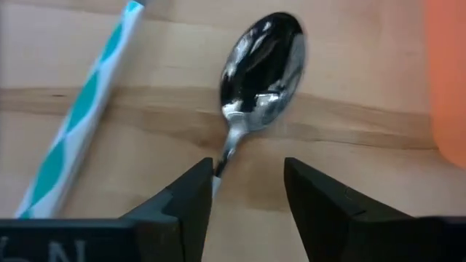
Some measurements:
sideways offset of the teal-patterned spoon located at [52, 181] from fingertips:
0.092 metres left.
